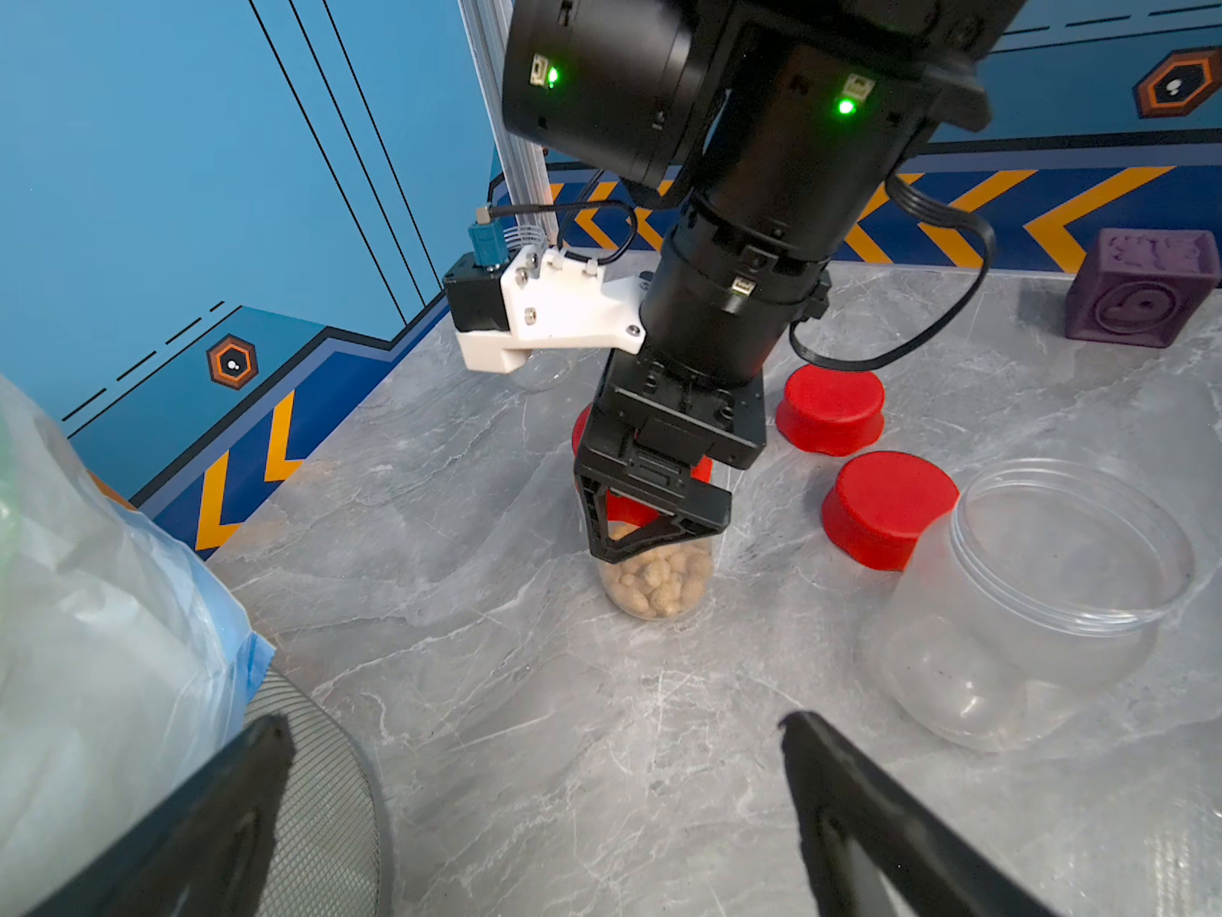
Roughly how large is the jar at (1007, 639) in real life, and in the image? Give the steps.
Real size ≈ 13.5 cm
Endpoints: (947, 738), (1108, 475)
Size in pixels = √((1108 − 947)² + (738 − 475)²) = 308 px
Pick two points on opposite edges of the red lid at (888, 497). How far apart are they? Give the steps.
Real size ≈ 7.3 cm
Endpoints: (846, 551), (920, 458)
Size in pixels = √((920 − 846)² + (551 − 458)²) = 119 px
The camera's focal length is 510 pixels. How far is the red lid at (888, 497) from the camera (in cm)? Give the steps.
Distance from the camera = focal length × real size ÷ size in pixels = 510 × 7.3 ÷ 119 = 31.3 cm
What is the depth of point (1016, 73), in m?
0.425
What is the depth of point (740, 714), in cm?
28.4
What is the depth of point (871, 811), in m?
0.073
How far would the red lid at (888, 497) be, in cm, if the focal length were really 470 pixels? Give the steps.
Distance from the camera = focal length × real size ÷ size in pixels = 470 × 7.3 ÷ 119 = 28.8 cm
